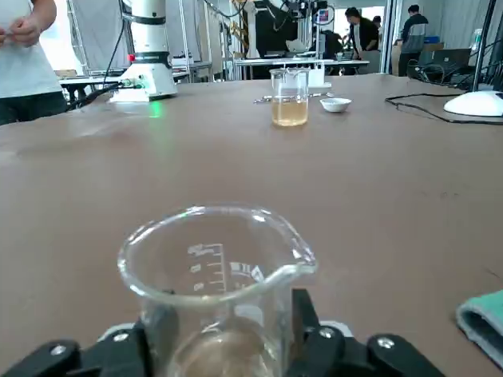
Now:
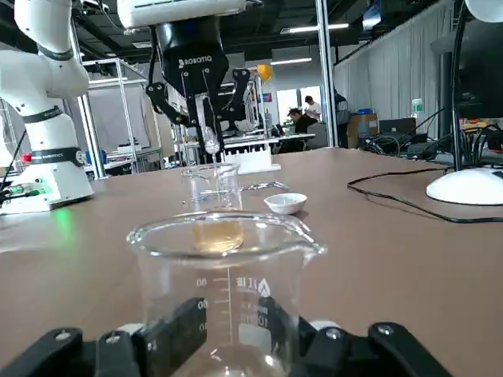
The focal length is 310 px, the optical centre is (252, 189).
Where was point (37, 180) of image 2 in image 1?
[139, 77]
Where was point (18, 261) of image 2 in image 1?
[158, 123]
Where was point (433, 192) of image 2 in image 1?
[448, 107]
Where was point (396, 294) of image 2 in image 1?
[393, 143]
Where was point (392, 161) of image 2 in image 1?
[429, 86]
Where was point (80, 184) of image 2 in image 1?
[169, 83]
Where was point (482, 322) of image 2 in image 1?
[431, 152]
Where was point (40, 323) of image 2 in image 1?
[200, 142]
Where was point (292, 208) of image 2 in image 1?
[338, 107]
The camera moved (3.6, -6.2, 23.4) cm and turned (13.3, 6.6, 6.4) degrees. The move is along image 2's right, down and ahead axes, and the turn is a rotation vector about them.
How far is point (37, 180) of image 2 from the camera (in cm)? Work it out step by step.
In image 1: (139, 77)
Lens distortion: small
With the camera's turn undone = (139, 77) rotated by (-13.3, -6.6, -6.4) degrees = (96, 165)
Shift in x = 96 - 37 = 59 px
Pixels from centre = 96 - 252 = -156 px
Depth = (focal length * move right - pixels from centre * move ahead) / shift = (310 * 3.6 - (-156) * 23.4) / 59 = (1116 - (-3650.4)) / 59 = 4766.4 / 59 = 80.8 cm
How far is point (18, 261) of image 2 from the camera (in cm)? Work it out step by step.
In image 1: (158, 123)
Lens distortion: small
With the camera's turn undone = (158, 123) rotated by (-13.3, -6.6, -6.4) degrees = (117, 208)
Shift in x = 117 - 18 = 99 px
Pixels from centre = 117 - 252 = -135 px
Depth = (focal length * move right - pixels from centre * move ahead) / shift = (310 * 3.6 - (-135) * 23.4) / 99 = (1116 - (-3159)) / 99 = 4275 / 99 = 43.2 cm
